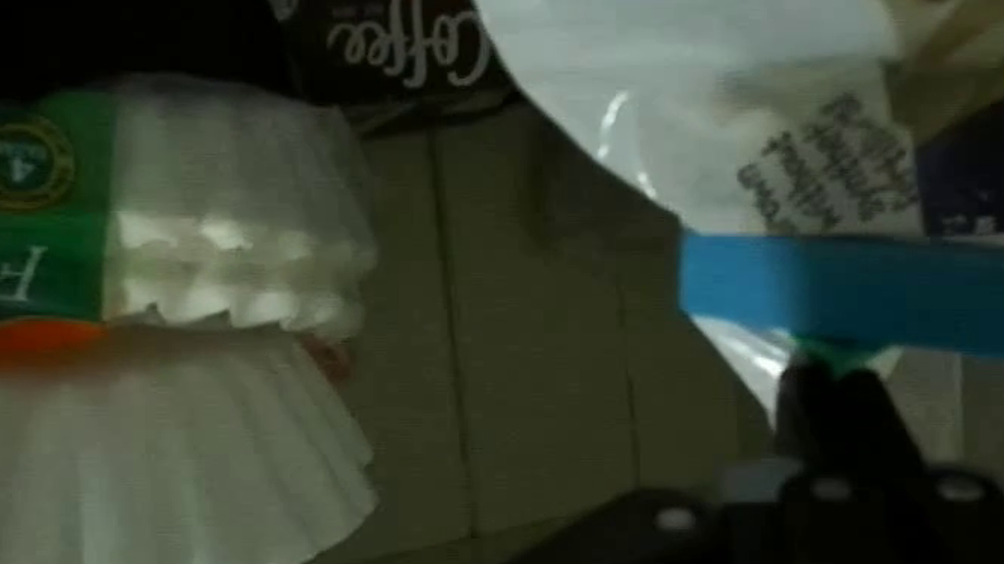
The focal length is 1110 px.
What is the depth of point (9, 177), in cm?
19.0
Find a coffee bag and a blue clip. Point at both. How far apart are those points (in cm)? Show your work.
Coffee bag: at (390, 6), depth ~ 30.8 cm
Blue clip: at (871, 294), depth ~ 15.3 cm
Offset across the image ~ 13.1 cm
Depth offset = 30.8 - 15.3 = 15.5 cm
Distance = sqrt(offset across the image**2 + depth offset**2) = sqrt(13.1**2 + 15.5**2) = 20.3 cm
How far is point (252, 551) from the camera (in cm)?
21.3
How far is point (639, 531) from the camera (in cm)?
11.7
